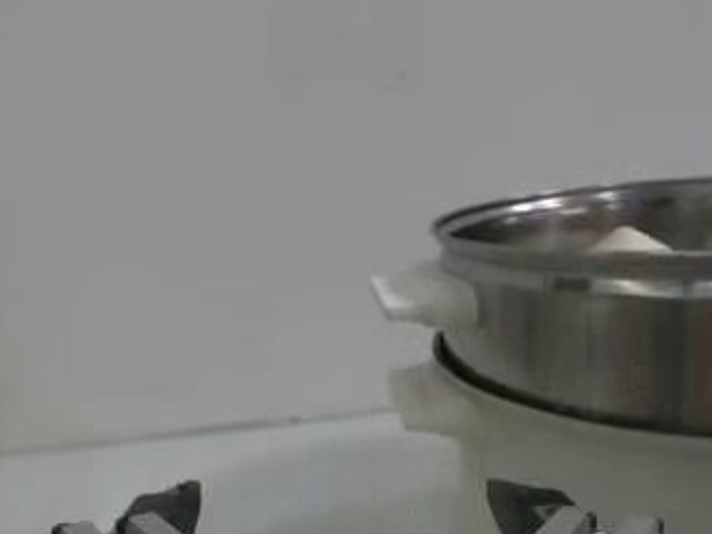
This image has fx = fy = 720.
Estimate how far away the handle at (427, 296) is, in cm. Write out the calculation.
Physical span ≈ 5.2 cm
Edges: (376, 296), (476, 296)
Span in pixels = 476 − 376 = 100 px
Depth = focal length × physical span / span in pixels = 720 × 5.2 / 100 = 37.4 cm
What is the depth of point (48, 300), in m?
0.68
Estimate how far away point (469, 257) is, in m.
0.34
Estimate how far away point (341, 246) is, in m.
0.68
